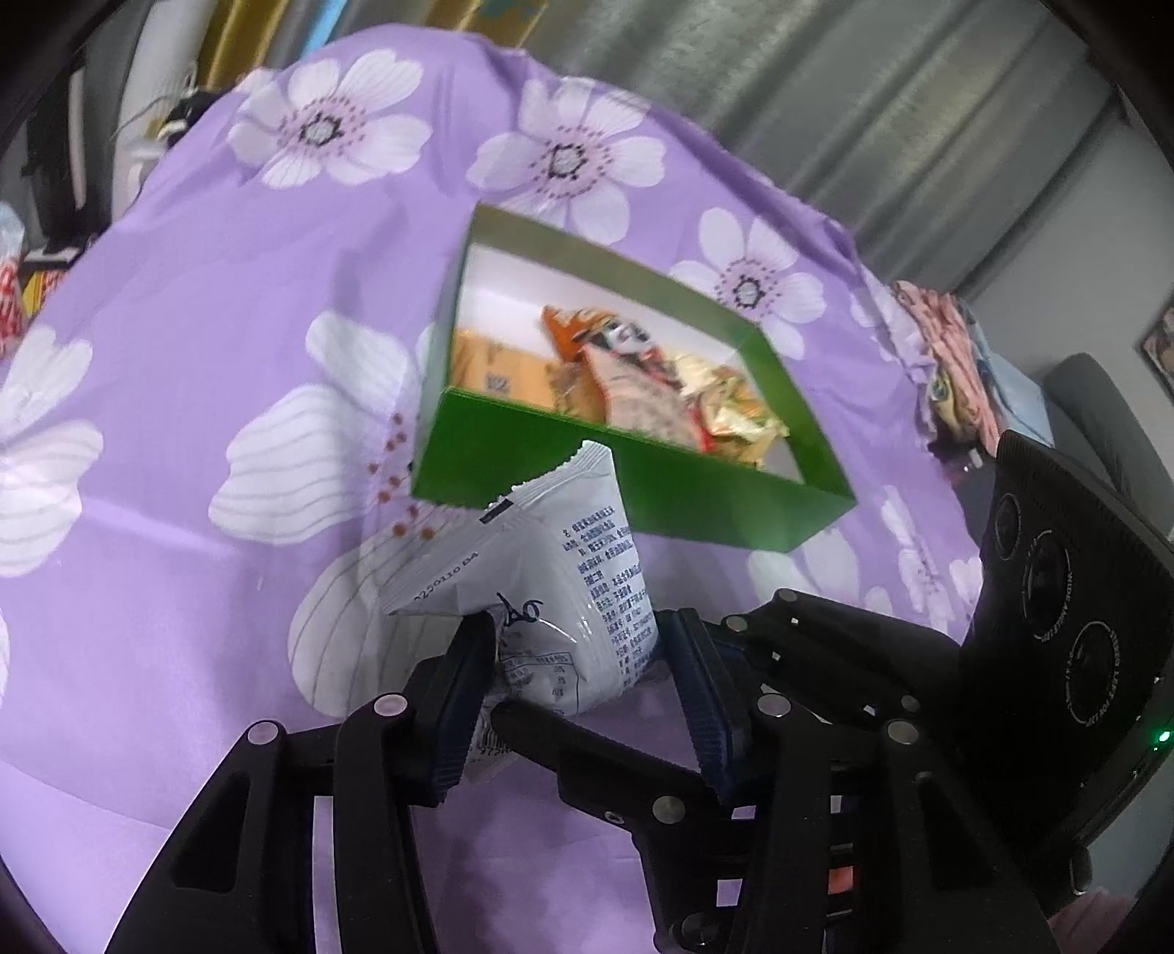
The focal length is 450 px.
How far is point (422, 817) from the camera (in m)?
0.12
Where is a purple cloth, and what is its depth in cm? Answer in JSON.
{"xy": [221, 294], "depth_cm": 18.0}
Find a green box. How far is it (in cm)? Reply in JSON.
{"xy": [685, 499], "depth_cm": 22.3}
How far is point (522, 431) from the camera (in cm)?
16.7
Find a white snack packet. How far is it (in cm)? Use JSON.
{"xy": [573, 588], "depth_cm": 10.3}
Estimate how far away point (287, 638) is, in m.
0.13
